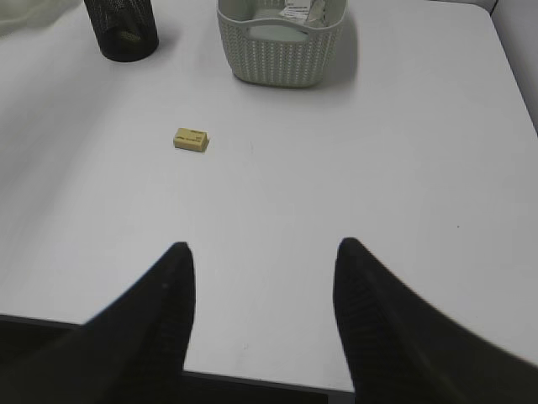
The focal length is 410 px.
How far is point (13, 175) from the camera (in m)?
0.421
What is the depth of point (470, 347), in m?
0.069
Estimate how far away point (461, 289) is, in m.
0.352
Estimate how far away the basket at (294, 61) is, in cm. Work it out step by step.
Real span ≈ 12.9 cm
Opposite edges: (223, 43), (335, 43)
Span in pixels = 335 − 223 = 112 px
Depth = focal length × real span / span in pixels = 410 × 12.9 / 112 = 47.2 cm
